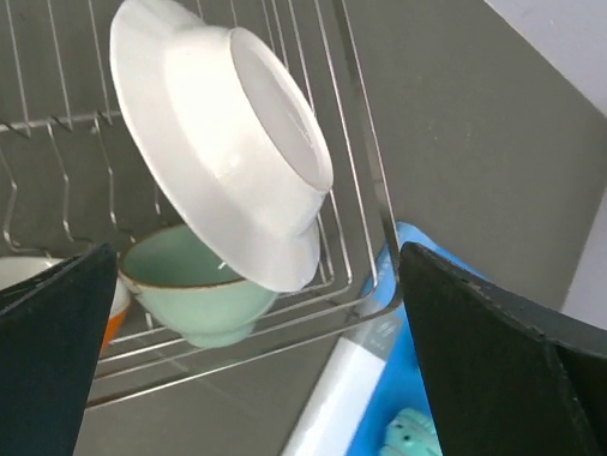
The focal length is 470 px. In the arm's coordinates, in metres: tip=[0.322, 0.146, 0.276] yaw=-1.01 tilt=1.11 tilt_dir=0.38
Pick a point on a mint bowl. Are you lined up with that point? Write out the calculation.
Mint bowl: at (192, 286)
Going straight down, the gripper lands at: (154, 272)
Offset right in the image ≈ 0.005 m
Offset up in the image ≈ -0.010 m
Image right, in the arm's axes = (cos(yaw), sin(yaw)) = (cos(-1.01), sin(-1.01)) = (0.532, -0.847)
Image up, in the arm's axes = (-sin(yaw), cos(yaw)) = (0.847, 0.532)
Move = offset right × image right + offset up × image up = 0.005 × (0.532, -0.847) + (-0.010) × (0.847, 0.532) = (-0.006, -0.010) m
Goal = tip + move = (0.322, 0.146) + (-0.006, -0.010) = (0.316, 0.136) m
Distance to move = √((-0.006)² + (-0.010)²) = 0.012 m
Lined up (within 0.02 m)? 0.012 < 0.02, so yes
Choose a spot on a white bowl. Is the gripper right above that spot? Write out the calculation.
White bowl: at (223, 167)
Going straight down, the gripper lands at: (154, 272)
Offset right in the image ≈ 0.009 m
Offset up in the image ≈ 0.049 m
Image right, in the arm's axes = (cos(yaw), sin(yaw)) = (cos(-1.01), sin(-1.01)) = (0.532, -0.847)
Image up, in the arm's axes = (-sin(yaw), cos(yaw)) = (0.847, 0.532)
Move = offset right × image right + offset up × image up = 0.009 × (0.532, -0.847) + 0.049 × (0.847, 0.532) = (0.046, 0.018) m
Goal = tip + move = (0.322, 0.146) + (0.046, 0.018) = (0.368, 0.164) m
Distance to move = √(0.046² + 0.018²) = 0.049 m
Lined up (within 0.02 m)? 0.049 ≥ 0.02, so no
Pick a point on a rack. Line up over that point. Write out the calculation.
Rack: at (7, 54)
Going straight down, the gripper lands at: (154, 272)
Offset right in the image ≈ -0.126 m
Offset up in the image ≈ 0.169 m
Image right, in the arm's axes = (cos(yaw), sin(yaw)) = (cos(-1.01), sin(-1.01)) = (0.532, -0.847)
Image up, in the arm's axes = (-sin(yaw), cos(yaw)) = (0.847, 0.532)
Move = offset right × image right + offset up × image up = -0.126 × (0.532, -0.847) + 0.169 × (0.847, 0.532) = (0.076, 0.197) m
Goal = tip + move = (0.322, 0.146) + (0.076, 0.197) = (0.398, 0.343) m
Distance to move = √(0.076² + 0.197²) = 0.211 m
Lined up before the move (within 0.02 m)? 0.211 ≥ 0.02, so no
